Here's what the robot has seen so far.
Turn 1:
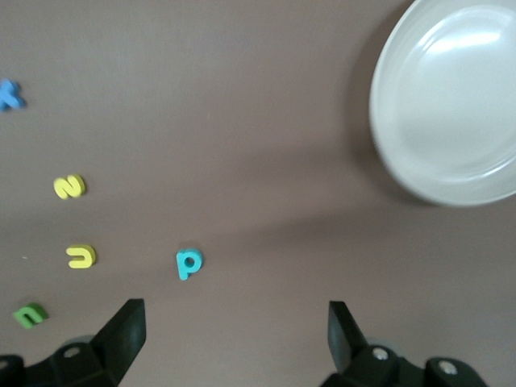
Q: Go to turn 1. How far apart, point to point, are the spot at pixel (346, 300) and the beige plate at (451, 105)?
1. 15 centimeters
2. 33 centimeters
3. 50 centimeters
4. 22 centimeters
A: 4
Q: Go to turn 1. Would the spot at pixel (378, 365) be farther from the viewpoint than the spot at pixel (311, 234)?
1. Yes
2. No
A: 2
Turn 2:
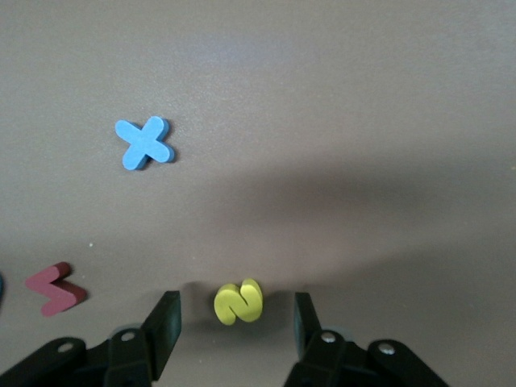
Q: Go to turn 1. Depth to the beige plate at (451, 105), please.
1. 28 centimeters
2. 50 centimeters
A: 1
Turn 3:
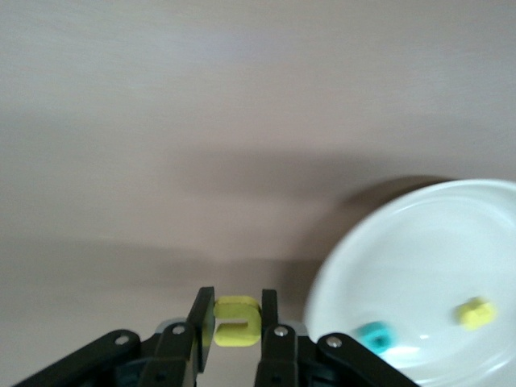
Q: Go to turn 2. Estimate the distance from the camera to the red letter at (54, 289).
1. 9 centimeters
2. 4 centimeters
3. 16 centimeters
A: 3
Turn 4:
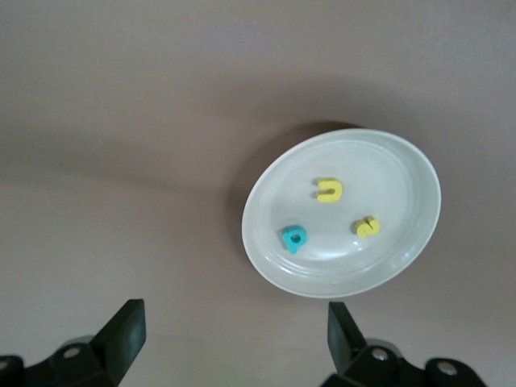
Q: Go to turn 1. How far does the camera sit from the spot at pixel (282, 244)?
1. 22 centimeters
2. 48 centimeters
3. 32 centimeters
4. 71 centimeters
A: 3
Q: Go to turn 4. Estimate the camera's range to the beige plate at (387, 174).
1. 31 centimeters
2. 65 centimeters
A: 1
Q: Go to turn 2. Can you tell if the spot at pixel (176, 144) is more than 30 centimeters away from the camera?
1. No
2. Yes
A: 1
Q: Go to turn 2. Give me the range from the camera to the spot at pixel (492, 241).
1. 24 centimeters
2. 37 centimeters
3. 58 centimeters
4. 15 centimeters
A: 4
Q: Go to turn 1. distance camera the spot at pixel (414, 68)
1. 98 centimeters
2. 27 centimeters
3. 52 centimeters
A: 2
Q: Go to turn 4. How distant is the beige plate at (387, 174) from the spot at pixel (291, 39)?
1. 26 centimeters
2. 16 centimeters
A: 2
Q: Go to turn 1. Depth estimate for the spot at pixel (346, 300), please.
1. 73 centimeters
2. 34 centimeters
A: 2
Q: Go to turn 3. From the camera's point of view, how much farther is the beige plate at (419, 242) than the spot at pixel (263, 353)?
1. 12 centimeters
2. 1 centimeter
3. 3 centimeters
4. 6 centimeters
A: 1
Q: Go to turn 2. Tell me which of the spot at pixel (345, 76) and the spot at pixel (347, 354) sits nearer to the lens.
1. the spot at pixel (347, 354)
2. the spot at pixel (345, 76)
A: 1
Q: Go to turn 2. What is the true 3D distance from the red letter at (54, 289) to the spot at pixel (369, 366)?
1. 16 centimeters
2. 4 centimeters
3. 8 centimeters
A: 1
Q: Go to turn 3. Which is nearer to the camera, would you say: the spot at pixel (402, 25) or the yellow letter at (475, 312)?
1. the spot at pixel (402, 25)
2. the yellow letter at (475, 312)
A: 1
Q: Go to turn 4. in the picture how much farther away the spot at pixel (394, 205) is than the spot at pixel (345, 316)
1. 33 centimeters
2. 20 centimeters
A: 2
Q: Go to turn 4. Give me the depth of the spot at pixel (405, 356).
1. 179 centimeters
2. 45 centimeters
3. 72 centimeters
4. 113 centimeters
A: 2
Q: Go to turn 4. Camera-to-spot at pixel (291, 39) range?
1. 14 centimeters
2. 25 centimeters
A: 2
